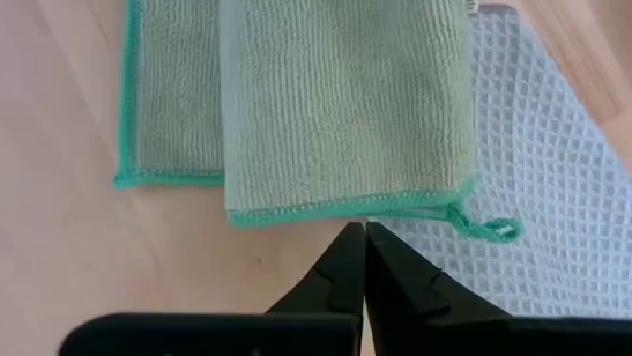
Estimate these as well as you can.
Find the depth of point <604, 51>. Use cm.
about 21.8 centimeters
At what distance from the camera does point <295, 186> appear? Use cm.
about 12.7 centimeters
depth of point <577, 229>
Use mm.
about 187 millimeters
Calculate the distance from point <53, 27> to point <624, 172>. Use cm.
about 28.8 centimeters
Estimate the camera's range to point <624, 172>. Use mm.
about 194 millimeters
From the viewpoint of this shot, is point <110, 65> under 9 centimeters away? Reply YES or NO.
NO
